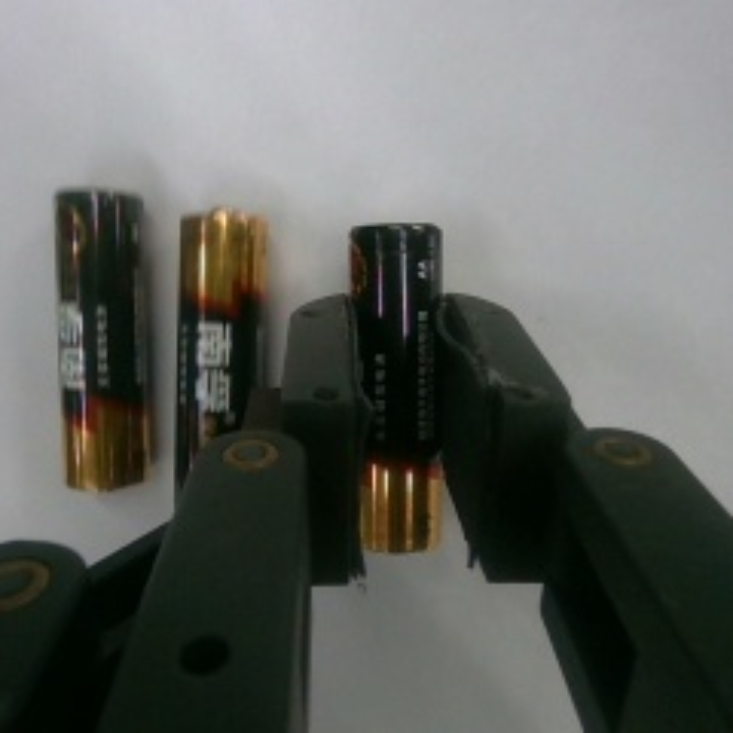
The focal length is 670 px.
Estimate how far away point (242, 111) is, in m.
0.116
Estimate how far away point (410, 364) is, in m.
0.093
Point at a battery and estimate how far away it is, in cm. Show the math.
Location: (99, 215)
Edge pixels: (98, 189), (106, 489)
Apparent size = sqrt((106 - 98)**2 + (489 - 189)**2) = 300 px
Real size ~ 5.0 cm
Depth = focal length * real size / apparent size = 670 * 5.0 / 300 = 11.2 cm
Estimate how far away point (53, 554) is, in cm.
6.1
